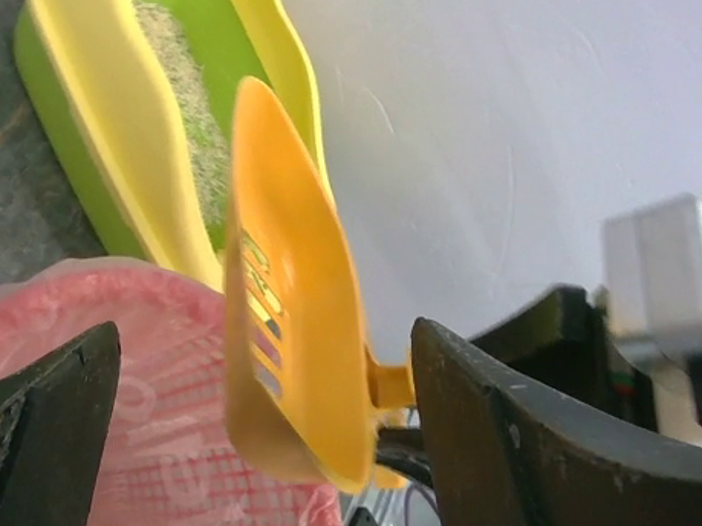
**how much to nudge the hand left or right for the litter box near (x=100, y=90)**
Left by 125 millimetres

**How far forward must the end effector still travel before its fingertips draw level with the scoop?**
~16 millimetres

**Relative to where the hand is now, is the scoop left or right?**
Right

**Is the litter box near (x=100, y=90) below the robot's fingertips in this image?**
No

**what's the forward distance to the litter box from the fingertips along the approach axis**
~304 millimetres

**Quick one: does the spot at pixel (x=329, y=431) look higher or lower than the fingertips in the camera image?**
Lower

